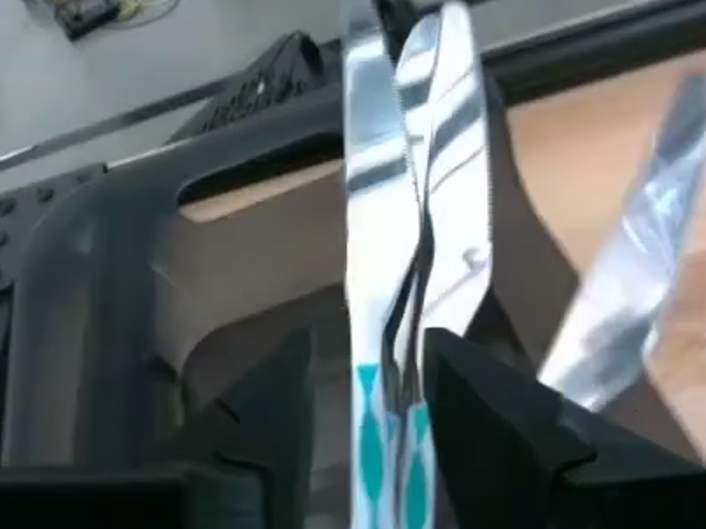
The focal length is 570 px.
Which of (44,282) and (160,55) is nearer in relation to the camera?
(44,282)

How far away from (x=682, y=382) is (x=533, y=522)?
5.76 inches

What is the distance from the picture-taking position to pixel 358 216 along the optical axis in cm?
15.7

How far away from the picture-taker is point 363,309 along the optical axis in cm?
14.7

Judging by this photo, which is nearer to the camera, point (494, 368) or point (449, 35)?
point (494, 368)

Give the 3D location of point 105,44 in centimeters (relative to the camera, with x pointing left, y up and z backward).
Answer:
(93.0, 82.7, -205.6)

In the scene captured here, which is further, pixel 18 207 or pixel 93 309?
pixel 18 207

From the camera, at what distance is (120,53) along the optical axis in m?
2.003

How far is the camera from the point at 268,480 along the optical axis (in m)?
0.058

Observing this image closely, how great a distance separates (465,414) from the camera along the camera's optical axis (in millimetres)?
84

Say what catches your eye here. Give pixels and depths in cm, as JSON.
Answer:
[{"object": "shiny blades", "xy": [454, 93], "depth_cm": 15.7}]

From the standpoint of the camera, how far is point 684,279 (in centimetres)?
20.3

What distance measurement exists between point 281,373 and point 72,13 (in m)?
2.601

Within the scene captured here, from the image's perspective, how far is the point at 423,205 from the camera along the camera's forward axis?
0.153 metres

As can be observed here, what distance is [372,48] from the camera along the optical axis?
0.178 m

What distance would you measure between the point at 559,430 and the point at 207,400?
0.160m

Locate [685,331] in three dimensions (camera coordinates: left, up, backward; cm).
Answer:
(-10.9, -2.2, -19.3)

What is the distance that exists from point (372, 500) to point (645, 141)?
19.1cm
